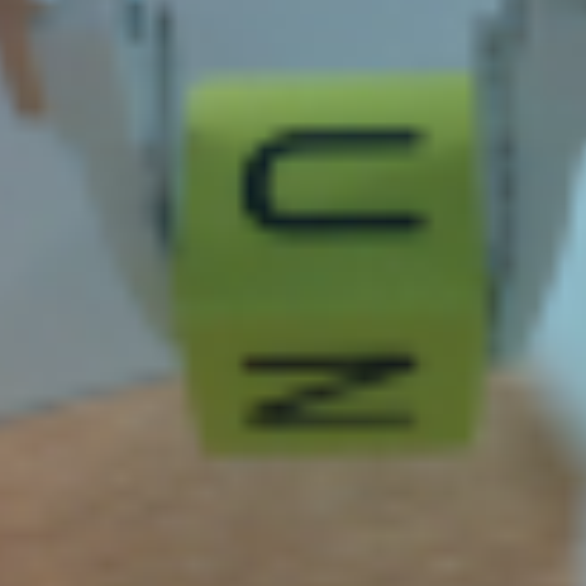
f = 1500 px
- What's the depth to the spot at pixel (550, 335)? [mm]
= 273
- Distance, the spot at pixel (550, 450) to the spot at pixel (550, 335)? [mm]
= 113
- Now find how far the spot at pixel (507, 378) is from the spot at pixel (493, 435). [mm]
= 22
- Work out how far the spot at pixel (507, 378) is from the camera's viewpoint. [mm]
= 400
- If I'm looking through this camera, how far away is the spot at pixel (493, 435)? [mm]
= 384
- Is the spot at pixel (550, 450) out past 270 mm from the camera? Yes or no?
= Yes.
